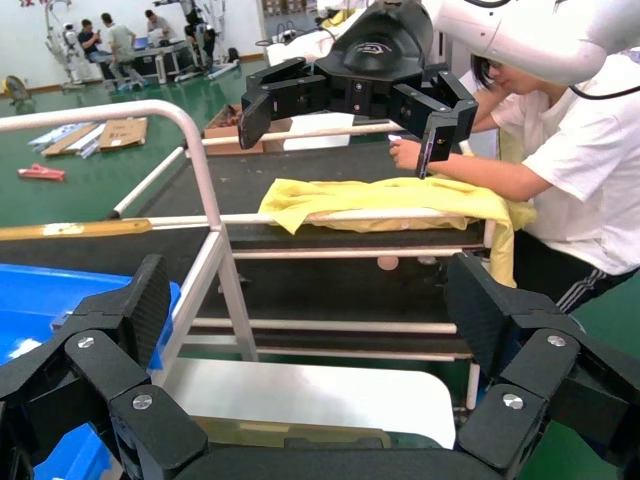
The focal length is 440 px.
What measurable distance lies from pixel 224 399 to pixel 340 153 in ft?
3.610

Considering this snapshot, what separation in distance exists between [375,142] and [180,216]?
2.688 ft

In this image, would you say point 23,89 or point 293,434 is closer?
point 293,434

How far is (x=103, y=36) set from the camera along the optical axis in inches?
243.00

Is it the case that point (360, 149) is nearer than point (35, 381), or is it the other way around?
point (35, 381)

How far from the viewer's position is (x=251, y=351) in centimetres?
95.6

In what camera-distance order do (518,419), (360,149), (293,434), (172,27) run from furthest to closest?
(172,27), (360,149), (293,434), (518,419)

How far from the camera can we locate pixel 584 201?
1135mm

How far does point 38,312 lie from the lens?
570 mm

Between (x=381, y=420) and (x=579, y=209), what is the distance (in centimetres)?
89.5

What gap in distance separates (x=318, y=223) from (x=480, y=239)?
40.5cm

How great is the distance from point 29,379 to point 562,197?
1.351 m

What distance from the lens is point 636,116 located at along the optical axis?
104.8 centimetres

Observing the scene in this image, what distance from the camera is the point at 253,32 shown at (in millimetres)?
6587

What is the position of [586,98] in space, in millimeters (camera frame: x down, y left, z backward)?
(-323, -605, -1048)

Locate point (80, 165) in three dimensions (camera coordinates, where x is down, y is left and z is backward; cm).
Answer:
(-81.8, 262.2, -453.9)

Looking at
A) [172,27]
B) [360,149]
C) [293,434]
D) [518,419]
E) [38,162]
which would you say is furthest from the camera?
[172,27]

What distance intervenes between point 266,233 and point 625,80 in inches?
36.12

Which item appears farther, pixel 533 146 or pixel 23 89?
pixel 23 89

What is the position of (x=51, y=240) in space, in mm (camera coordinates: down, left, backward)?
(1, 548, -839)

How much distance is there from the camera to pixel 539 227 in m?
1.313

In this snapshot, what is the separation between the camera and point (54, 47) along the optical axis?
239.03 inches

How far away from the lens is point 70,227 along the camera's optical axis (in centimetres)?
88.7
